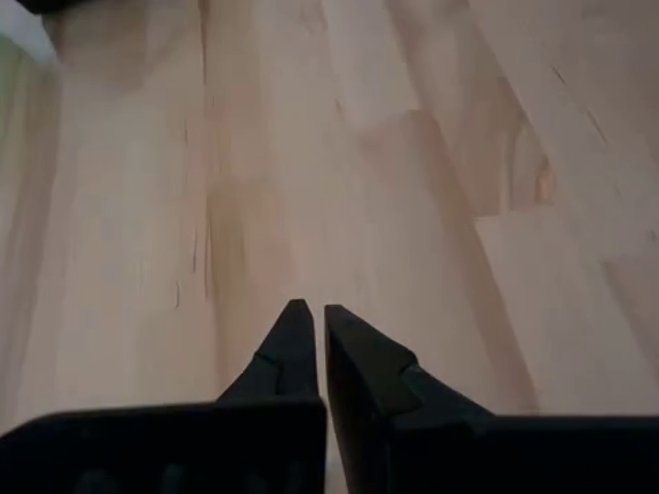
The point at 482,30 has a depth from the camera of 11 in.
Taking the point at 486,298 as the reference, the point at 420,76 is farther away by 3 in.
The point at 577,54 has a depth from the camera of 10 in.
